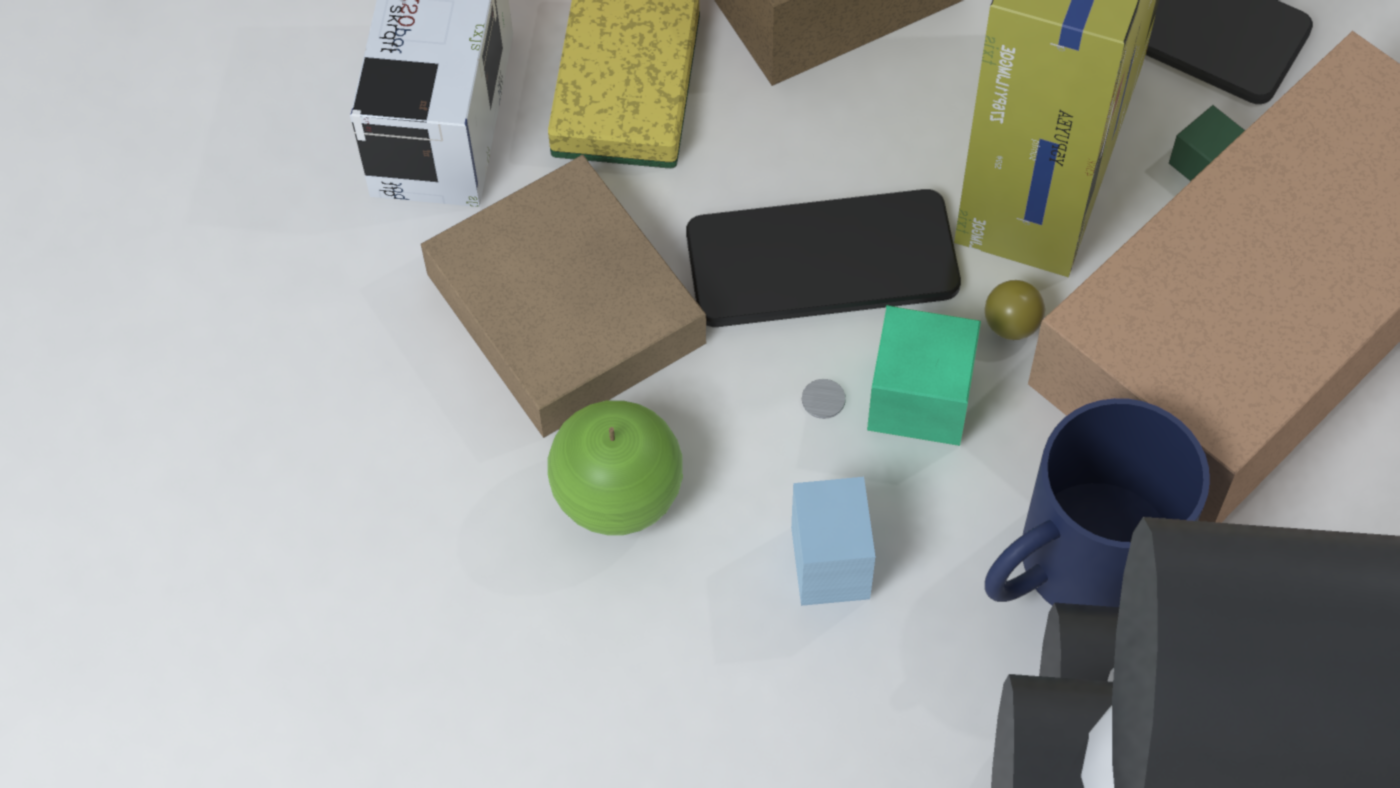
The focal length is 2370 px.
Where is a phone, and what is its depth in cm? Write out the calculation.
Pixel: (822, 257)
Edges: (692, 272), (952, 242)
Size in pixels = √((952 − 692)² + (272 − 242)²) = 262 px
Real size ≈ 14.2 cm
Depth = focal length × real size ÷ size in pixels = 2370 × 14.2 ÷ 262 = 128.5 cm
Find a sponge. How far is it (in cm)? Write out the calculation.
Pixel: (624, 81)
Edges: (559, 68), (688, 88)
Size in pixels = √((688 − 559)² + (88 − 68)²) = 131 px
Real size ≈ 7.4 cm
Depth = focal length × real size ÷ size in pixels = 2370 × 7.4 ÷ 131 = 133.9 cm
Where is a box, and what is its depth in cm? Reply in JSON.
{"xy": [1047, 123], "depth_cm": 117.5}
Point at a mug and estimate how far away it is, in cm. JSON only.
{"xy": [1105, 495], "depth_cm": 121.9}
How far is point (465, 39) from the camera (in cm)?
127.0
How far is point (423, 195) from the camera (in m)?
1.31
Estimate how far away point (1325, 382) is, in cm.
117.6
